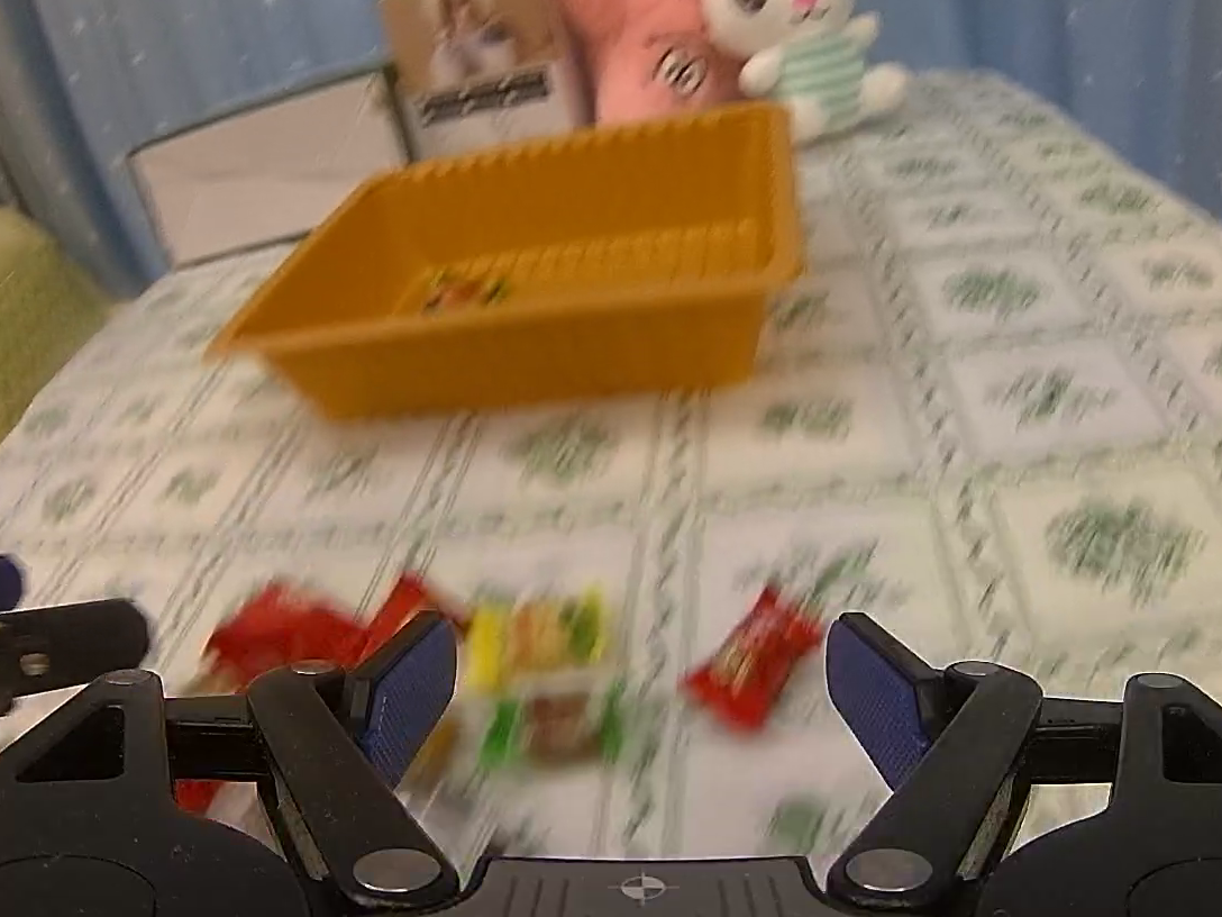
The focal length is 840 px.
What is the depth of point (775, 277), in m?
0.297
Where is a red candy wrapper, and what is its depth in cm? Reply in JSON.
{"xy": [740, 681], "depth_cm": 21.7}
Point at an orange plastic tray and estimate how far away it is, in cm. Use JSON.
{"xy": [640, 250], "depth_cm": 48.6}
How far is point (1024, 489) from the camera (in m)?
0.269
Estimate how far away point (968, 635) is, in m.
0.227
